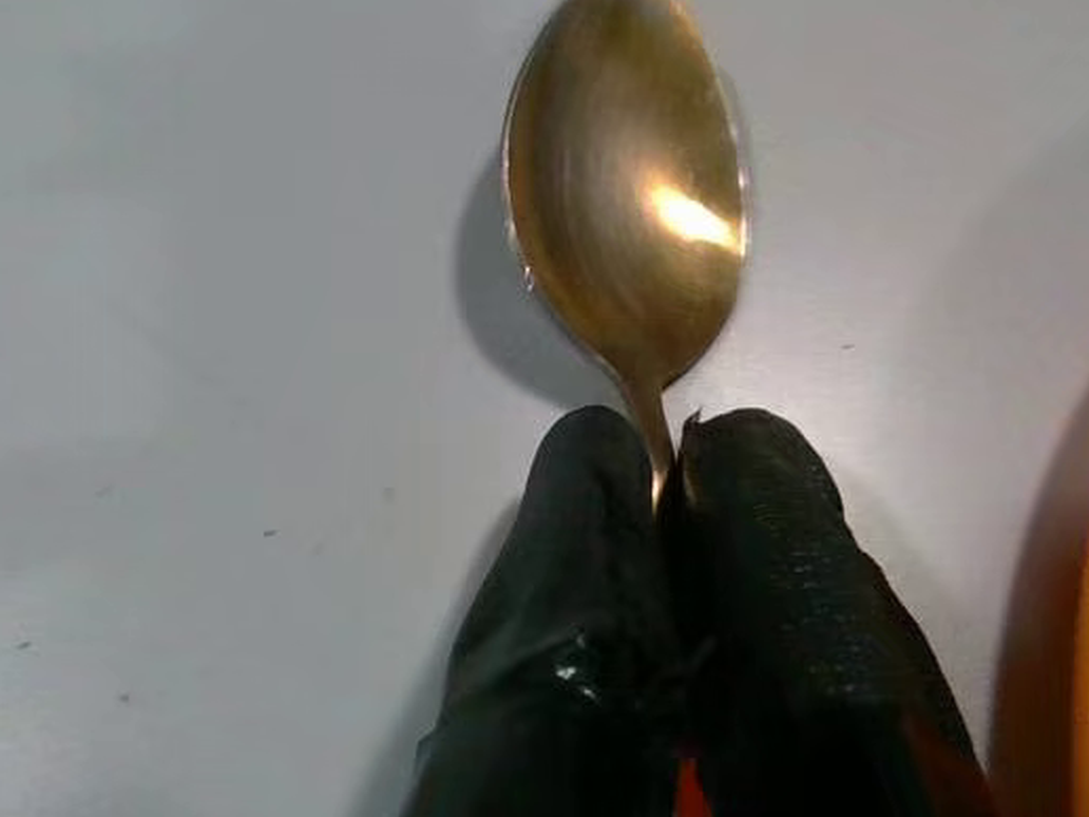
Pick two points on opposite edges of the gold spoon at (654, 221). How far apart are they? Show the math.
True size ≈ 3.0 cm
Edges: (509, 229), (747, 216)
Size in pixels = √((747 − 509)² + (229 − 216)²) = 238 px
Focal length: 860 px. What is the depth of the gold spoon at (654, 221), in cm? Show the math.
Depth = focal length × true size ÷ size in pixels = 860 × 3.0 ÷ 238 = 10.8 cm
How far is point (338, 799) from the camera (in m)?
0.094
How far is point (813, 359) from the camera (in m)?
0.115
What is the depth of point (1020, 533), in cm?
10.7
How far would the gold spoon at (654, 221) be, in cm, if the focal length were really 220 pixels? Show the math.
Depth = focal length × true size ÷ size in pixels = 220 × 3.0 ÷ 238 = 2.8 cm
